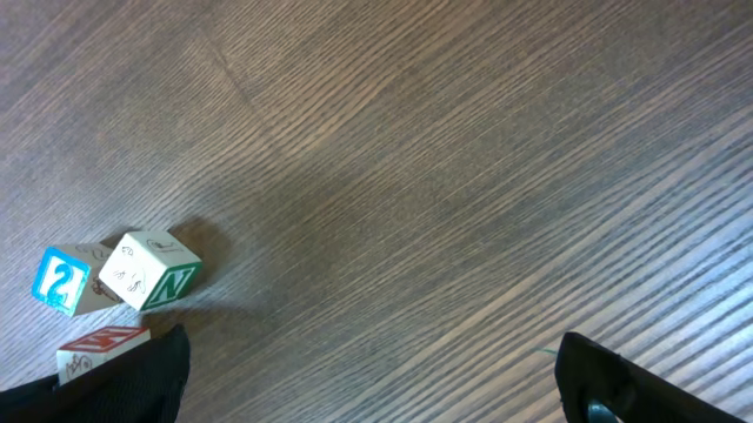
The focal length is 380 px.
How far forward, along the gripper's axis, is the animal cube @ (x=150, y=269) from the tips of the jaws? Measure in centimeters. 8.7 cm.
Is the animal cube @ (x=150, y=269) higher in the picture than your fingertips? Yes.
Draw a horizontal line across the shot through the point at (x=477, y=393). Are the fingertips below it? No.
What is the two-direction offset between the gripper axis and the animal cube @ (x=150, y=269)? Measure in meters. Left by 0.111 m and down by 0.034 m.
